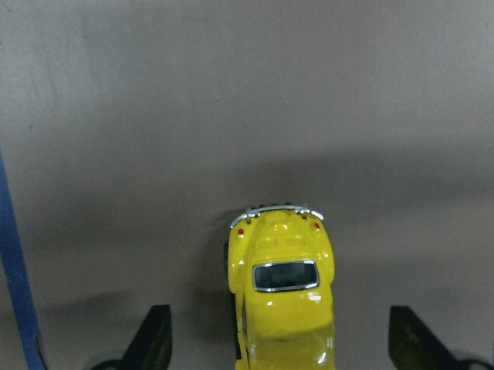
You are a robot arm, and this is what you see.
fingertip-to-car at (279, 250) distance:
3.3 cm
